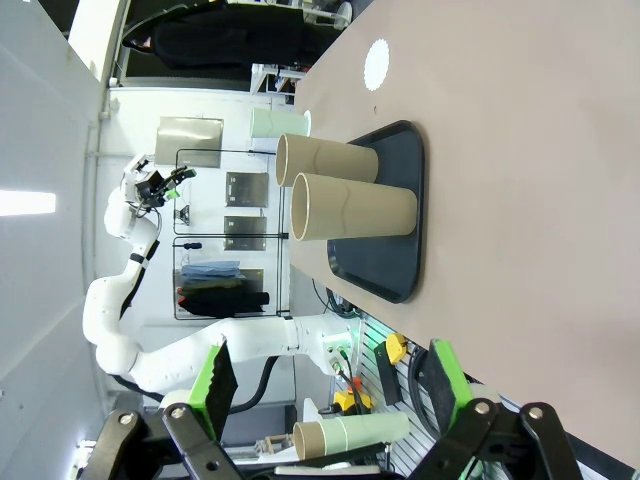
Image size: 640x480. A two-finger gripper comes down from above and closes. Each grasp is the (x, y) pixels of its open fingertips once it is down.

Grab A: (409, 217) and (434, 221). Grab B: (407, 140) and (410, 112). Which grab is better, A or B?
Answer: B

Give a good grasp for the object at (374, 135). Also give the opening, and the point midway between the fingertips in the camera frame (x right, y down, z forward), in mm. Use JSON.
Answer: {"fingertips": [[392, 117], [392, 144]], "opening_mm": 44, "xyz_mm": [108, -181, 532]}

